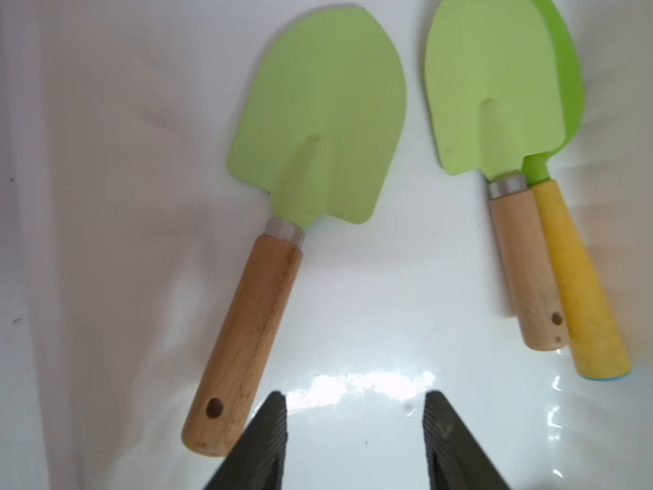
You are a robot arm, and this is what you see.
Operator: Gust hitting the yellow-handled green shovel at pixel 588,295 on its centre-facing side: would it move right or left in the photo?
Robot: Right
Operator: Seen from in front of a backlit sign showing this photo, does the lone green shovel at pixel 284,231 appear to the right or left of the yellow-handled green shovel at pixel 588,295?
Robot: Left
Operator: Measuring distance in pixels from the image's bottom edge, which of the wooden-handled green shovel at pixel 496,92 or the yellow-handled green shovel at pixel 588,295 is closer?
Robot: The yellow-handled green shovel
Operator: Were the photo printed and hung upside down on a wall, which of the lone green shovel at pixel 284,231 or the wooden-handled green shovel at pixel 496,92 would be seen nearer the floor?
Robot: The wooden-handled green shovel
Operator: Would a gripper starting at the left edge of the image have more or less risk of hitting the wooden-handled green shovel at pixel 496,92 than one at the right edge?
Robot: Less
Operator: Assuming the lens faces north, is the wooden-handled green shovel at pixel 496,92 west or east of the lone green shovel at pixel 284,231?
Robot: East
